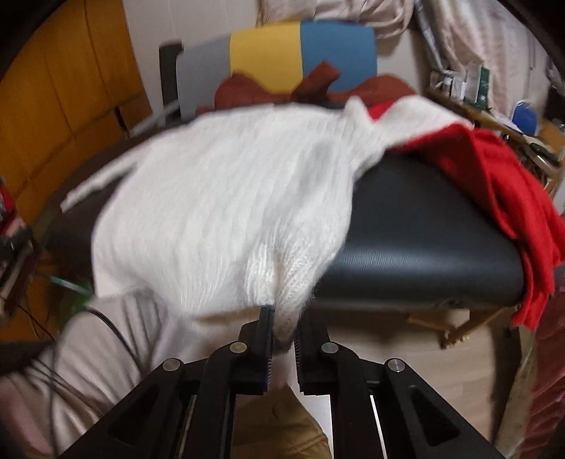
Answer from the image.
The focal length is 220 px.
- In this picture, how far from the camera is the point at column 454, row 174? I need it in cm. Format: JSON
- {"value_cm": 21.6}
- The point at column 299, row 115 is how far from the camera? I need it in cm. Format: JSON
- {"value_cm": 34.6}
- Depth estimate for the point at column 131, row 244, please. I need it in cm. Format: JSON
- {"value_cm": 17.9}
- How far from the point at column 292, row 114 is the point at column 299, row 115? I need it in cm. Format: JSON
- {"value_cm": 1.6}
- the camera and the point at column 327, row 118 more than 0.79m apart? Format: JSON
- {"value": false}
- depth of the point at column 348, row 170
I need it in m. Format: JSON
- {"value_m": 0.214}
